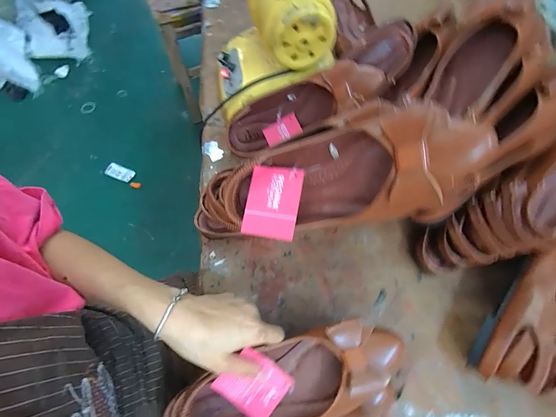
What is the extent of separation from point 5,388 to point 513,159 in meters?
0.518

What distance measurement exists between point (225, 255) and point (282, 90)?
0.843 feet

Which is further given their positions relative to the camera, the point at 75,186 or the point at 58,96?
the point at 58,96

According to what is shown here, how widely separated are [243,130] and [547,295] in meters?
0.457

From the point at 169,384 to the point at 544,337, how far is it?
17.76 inches

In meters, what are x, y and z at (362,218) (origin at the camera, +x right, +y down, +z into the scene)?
(0.077, 0.009, 0.276)

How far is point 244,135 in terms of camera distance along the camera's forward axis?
50.6 centimetres

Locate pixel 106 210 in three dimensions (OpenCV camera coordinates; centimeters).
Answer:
(-71.0, 0.7, 124.9)

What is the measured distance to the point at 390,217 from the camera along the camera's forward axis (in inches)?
10.87

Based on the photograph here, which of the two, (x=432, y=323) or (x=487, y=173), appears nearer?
(x=487, y=173)

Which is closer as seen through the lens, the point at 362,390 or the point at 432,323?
the point at 362,390

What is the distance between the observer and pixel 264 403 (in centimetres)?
33.1

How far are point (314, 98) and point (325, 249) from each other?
8.70 inches

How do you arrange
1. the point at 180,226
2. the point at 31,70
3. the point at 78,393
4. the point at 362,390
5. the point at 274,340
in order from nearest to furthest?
the point at 78,393
the point at 362,390
the point at 274,340
the point at 180,226
the point at 31,70

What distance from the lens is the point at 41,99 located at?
5.426ft

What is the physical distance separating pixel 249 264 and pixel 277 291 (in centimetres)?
5.6

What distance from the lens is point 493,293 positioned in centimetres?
41.7

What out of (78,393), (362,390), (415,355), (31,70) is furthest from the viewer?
(31,70)

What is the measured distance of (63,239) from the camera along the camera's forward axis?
0.336 meters

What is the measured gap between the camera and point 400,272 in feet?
1.442

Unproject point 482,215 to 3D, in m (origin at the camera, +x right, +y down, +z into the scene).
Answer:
(0.259, 0.009, 0.384)

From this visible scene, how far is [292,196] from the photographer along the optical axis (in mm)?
310

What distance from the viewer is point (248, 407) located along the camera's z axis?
1.073 ft
